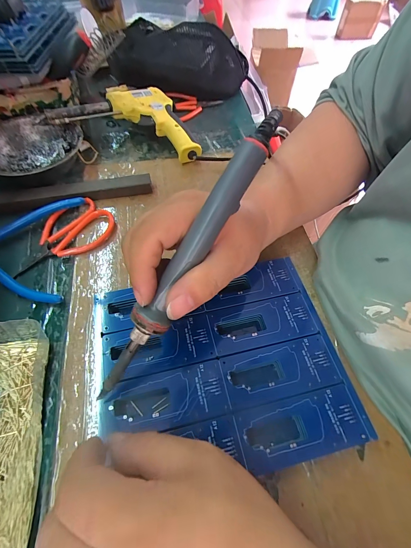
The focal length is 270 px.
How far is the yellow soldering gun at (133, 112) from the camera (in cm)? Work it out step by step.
Opposite edges: (53, 109), (202, 155)
True size across the view ≈ 22.7 cm
Apparent size = √((202 - 53)² + (155 - 109)²) = 156 px
Distance = focal length · true size / apparent size = 270 · 22.7 / 156 = 39.3 cm
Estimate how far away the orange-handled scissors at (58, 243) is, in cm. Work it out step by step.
Opposite edges: (13, 277), (115, 226)
True size across the view ≈ 12.8 cm
Apparent size = √((115 - 13)² + (277 - 226)²) = 114 px
Distance = focal length · true size / apparent size = 270 · 12.8 / 114 = 30.3 cm
